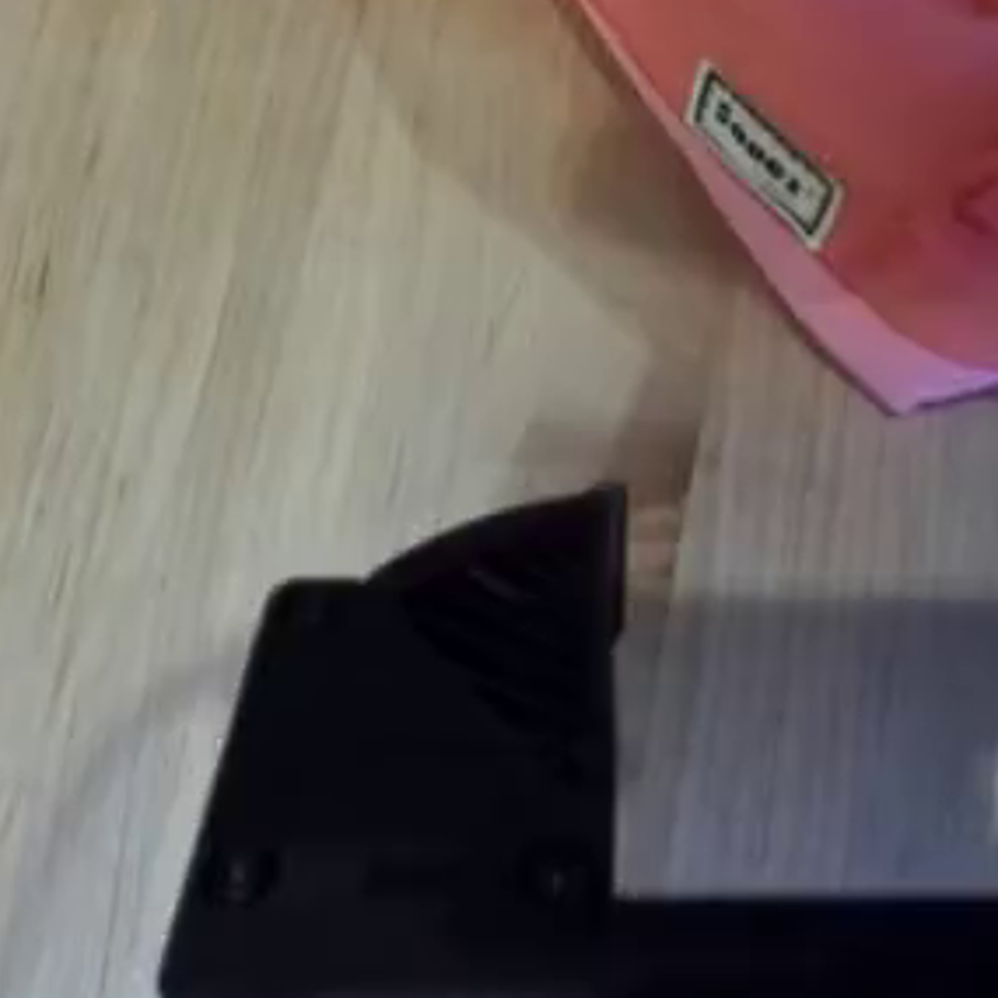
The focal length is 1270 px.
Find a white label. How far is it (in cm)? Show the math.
Position in the image: (782, 176)
Edges: (694, 87), (833, 225)
Apparent size = sqrt((833 - 694)**2 + (225 - 87)**2) = 196 px
True size ~ 3.7 cm
Distance = focal length * true size / apparent size = 1270 * 3.7 / 196 = 24.0 cm
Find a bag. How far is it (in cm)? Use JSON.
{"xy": [898, 89], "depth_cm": 20.6}
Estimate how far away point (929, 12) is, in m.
0.196
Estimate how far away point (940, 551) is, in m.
0.262
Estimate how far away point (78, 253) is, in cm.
27.9
